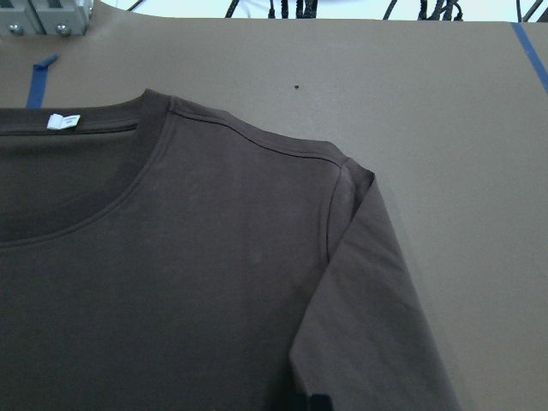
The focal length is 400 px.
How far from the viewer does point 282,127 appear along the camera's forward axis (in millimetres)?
288

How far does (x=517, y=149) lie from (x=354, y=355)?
0.676 feet

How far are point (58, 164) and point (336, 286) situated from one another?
0.191 meters

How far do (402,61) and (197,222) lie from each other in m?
0.221

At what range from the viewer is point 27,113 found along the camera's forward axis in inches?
10.59

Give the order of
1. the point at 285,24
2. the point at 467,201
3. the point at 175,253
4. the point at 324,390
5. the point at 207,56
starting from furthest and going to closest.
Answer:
1. the point at 285,24
2. the point at 207,56
3. the point at 467,201
4. the point at 175,253
5. the point at 324,390

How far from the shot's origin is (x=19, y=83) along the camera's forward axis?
0.281 meters

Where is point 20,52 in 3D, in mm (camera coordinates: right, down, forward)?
(-188, -112, 291)

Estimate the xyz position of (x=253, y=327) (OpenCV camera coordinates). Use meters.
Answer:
(-0.012, 0.068, 0.218)

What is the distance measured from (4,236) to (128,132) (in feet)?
0.321

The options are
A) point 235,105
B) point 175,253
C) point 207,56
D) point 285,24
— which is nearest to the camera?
point 175,253

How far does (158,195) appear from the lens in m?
0.251

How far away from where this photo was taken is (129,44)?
31.0cm

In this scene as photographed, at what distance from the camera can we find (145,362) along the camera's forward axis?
204mm

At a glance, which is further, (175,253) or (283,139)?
(283,139)

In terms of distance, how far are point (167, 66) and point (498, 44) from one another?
0.953 feet

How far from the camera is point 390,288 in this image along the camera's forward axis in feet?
0.758

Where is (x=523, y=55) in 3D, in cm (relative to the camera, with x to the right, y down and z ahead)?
(22.2, -13.3, 35.1)

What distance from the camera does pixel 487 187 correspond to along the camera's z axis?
0.279 m

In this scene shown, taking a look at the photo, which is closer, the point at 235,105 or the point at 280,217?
the point at 280,217

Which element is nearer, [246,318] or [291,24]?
[246,318]

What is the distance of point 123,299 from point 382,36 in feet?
0.964

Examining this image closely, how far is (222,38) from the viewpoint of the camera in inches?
12.75
